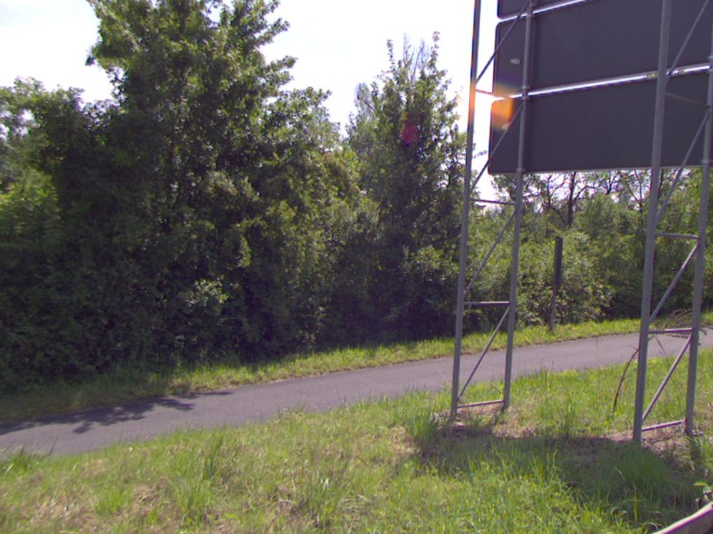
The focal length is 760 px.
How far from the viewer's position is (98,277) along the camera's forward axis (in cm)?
1099

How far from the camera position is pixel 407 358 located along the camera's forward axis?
1247 cm

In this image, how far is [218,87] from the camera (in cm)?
1289

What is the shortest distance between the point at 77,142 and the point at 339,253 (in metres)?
4.83

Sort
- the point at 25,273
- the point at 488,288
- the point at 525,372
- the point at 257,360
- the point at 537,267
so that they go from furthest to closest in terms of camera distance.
the point at 537,267, the point at 488,288, the point at 257,360, the point at 25,273, the point at 525,372

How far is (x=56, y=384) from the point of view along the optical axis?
34.2ft

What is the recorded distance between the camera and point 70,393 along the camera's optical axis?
1008cm

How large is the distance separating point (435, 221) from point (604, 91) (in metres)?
8.47

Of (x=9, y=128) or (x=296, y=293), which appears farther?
(x=296, y=293)

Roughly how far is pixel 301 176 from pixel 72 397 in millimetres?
5171

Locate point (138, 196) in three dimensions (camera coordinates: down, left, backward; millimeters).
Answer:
(-1018, 3238, -11462)

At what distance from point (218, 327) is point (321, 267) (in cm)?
250

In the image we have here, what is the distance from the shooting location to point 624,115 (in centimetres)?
667

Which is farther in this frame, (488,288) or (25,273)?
(488,288)

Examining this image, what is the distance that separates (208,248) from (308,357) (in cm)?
237

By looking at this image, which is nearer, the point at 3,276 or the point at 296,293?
the point at 3,276

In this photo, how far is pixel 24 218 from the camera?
11.2m

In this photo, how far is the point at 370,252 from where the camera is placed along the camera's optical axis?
46.6 feet

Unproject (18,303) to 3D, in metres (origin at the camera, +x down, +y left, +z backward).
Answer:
(0.49, 4.80, -11.02)

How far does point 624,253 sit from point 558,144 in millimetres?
13380

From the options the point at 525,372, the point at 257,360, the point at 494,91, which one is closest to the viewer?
the point at 494,91

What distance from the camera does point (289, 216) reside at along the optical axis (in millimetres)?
12519

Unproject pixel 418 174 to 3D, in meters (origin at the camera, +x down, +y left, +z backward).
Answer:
(-1.76, -1.24, -14.94)
